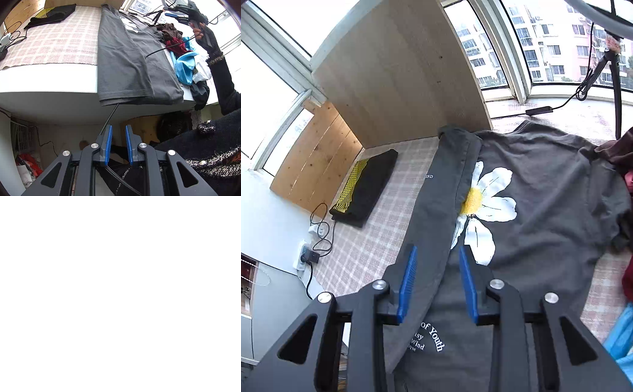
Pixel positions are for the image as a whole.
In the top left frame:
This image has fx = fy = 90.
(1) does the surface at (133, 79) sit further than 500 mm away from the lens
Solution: nope
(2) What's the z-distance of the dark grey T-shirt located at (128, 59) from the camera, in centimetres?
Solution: The depth is 26.1 cm.
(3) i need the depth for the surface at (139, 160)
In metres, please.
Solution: That's 0.061 m.
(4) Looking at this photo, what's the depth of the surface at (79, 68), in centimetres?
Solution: Its depth is about 21.5 cm.
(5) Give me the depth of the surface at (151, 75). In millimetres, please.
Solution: Roughly 308 mm from the viewpoint.
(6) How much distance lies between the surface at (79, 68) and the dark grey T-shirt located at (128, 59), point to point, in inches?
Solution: It's about 5.5 in.
